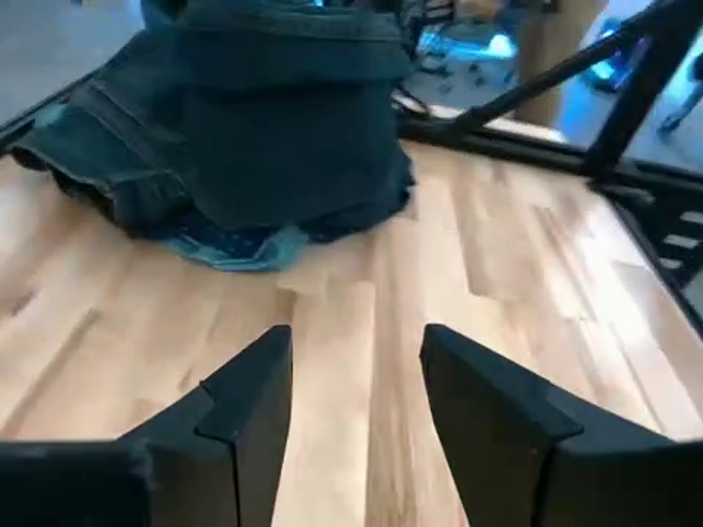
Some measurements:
(1) Find the depth of pixel column 542, row 431.
1. 12cm
2. 3cm
3. 6cm
4. 24cm
Solution: 3
(2) Find the depth of pixel column 293, row 41.
1. 114cm
2. 198cm
3. 38cm
4. 66cm
Solution: 3
(3) Find the depth of pixel column 252, row 226.
1. 43cm
2. 150cm
3. 81cm
Solution: 1
(4) Find the depth of pixel column 72, row 387.
1. 29cm
2. 14cm
Solution: 1
(5) Find the depth of pixel column 648, row 47.
1. 39cm
2. 62cm
Solution: 2
(6) Find the depth of pixel column 37, row 79.
1. 403cm
2. 235cm
Solution: 2
